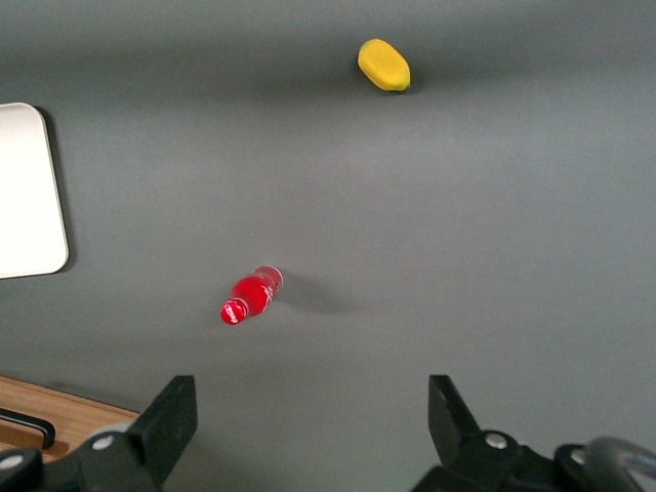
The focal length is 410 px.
Query: At what distance from the camera does pixel (91, 313) appear in centimeters? Leave out the unit.
Result: 65.0
Query: Where along the depth axis is pixel (263, 239), counting from the camera in centimeters? Leave out the unit.
Result: 61.8
Query: Camera-to-pixel (536, 410) range in centimeters? Leave out the unit.
Result: 65.1
